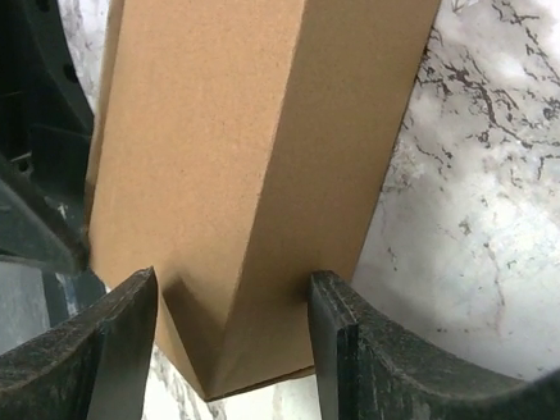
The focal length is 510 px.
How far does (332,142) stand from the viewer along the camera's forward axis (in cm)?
13.3

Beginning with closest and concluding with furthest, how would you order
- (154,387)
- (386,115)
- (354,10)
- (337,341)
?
(337,341)
(354,10)
(386,115)
(154,387)

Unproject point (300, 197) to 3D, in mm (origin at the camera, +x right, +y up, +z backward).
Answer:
(5, 3, -133)

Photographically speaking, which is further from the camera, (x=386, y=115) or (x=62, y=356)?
(x=386, y=115)

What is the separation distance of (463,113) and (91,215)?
0.143 meters

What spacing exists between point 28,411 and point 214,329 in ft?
0.262

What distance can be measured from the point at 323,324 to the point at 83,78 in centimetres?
33.7

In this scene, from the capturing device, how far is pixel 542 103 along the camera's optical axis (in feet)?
0.398

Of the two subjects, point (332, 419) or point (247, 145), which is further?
point (247, 145)

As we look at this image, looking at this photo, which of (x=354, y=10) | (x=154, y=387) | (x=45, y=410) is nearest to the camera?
(x=45, y=410)

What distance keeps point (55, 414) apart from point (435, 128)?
0.118 m

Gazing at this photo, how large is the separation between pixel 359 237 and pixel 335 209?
0.019 metres

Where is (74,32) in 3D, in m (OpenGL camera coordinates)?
(-0.166, 0.144, -0.401)

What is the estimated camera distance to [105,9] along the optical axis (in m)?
0.347

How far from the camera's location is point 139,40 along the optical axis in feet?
0.553

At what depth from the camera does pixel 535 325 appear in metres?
0.121

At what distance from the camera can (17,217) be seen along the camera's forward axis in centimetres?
18.8

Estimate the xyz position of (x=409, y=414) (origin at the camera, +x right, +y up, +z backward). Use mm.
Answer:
(14, -22, -55)

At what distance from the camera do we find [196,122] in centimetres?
14.3

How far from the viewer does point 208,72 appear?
0.454ft

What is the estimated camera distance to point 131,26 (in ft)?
0.566

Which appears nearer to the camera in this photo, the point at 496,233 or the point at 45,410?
the point at 45,410

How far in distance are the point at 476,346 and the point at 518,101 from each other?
0.206ft
